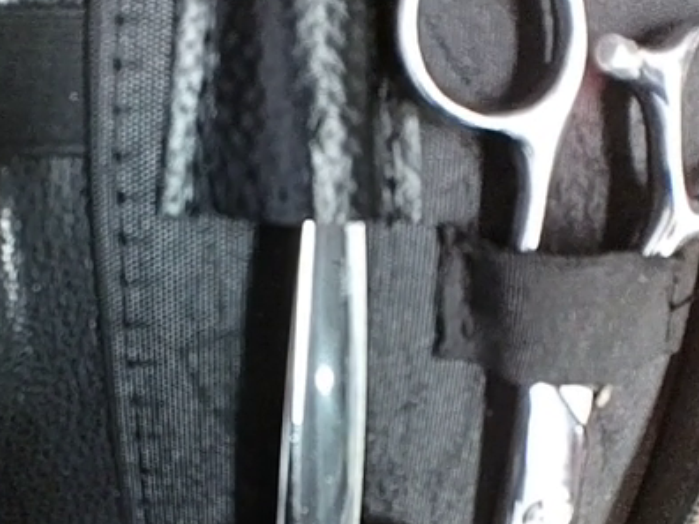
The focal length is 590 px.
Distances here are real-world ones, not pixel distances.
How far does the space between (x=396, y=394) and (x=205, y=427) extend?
25mm

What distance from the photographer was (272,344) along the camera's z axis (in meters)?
0.071

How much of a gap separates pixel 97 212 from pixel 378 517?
5.7 centimetres

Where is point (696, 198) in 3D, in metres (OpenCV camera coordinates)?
(0.049, -0.010, 0.074)

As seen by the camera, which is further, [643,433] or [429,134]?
[643,433]

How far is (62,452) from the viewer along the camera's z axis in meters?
0.068

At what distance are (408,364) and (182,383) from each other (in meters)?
0.029

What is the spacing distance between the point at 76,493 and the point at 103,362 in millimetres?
20

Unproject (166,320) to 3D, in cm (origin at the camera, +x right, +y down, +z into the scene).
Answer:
(-2.1, 0.7, 6.7)

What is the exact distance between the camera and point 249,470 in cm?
7.5

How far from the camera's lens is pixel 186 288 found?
0.067 m

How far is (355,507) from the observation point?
76 millimetres

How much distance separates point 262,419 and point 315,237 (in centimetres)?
2.5

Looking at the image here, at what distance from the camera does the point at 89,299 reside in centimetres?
6.6

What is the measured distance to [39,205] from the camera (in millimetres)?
60

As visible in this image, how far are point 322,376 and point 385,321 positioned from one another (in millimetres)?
11

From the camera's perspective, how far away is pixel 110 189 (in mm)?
62

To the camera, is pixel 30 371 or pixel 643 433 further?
pixel 643 433

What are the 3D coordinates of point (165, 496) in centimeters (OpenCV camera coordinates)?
(-2.4, 3.1, 7.2)

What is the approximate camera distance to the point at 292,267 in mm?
68
